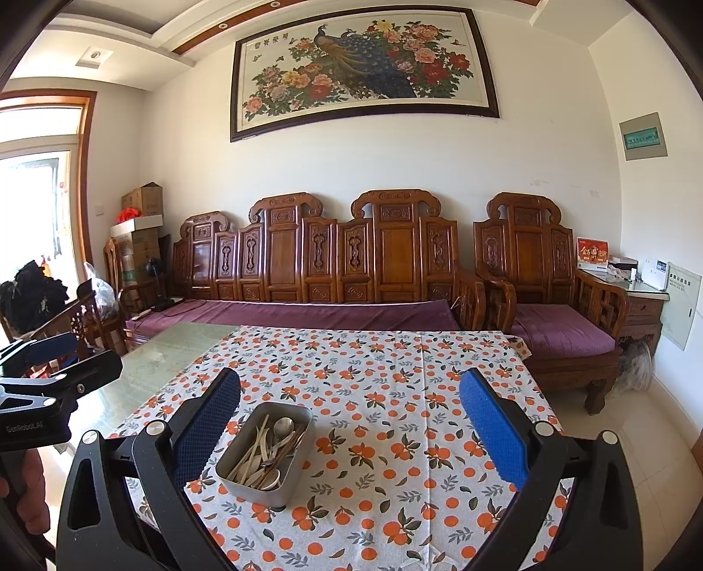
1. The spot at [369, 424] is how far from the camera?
Depth: 50.2 cm.
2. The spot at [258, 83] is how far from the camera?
Depth: 140.7 cm.
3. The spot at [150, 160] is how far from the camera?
Depth: 177.0 cm.
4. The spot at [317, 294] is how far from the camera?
Depth: 162.6 cm.
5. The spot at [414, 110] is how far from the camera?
Depth: 130.6 cm.
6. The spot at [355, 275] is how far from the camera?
Depth: 156.7 cm.
